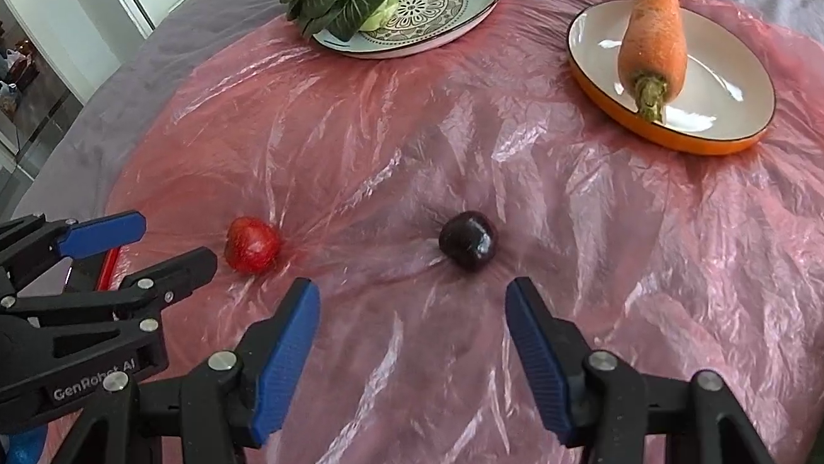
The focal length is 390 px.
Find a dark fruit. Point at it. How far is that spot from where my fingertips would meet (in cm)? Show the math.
Where the fingertips would meet: at (415, 290), depth ≈ 12.9 cm
Dark fruit: at (467, 240), depth ≈ 18.2 cm
Forward = object depth − fingertip depth = 18.2 − 12.9 = 5.3 cm
Right of the fingertips ≈ 2.5 cm
Down from the fingertips ≈ -1.0 cm
Distance = √(forward² + right² + down²) = √(5.3² + 2.5² + (-1.0)²) = 5.9 cm
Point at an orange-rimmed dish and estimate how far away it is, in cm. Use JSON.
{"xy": [723, 112], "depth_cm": 19.4}
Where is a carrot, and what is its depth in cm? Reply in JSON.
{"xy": [652, 52], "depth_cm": 19.3}
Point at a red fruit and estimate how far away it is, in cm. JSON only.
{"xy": [253, 243], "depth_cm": 20.0}
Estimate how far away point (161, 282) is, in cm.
13.4
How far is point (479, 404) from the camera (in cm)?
15.0
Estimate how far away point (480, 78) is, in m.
0.252
